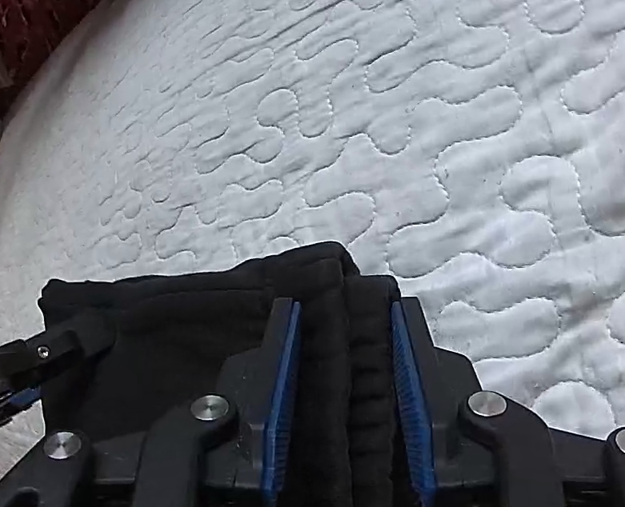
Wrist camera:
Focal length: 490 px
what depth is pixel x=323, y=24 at Maybe 193 mm.
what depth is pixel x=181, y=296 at Maybe 168 mm.
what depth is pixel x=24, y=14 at Maybe 594 mm.
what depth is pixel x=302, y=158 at Maybe 185 mm.
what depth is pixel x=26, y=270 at Maybe 396 mm.
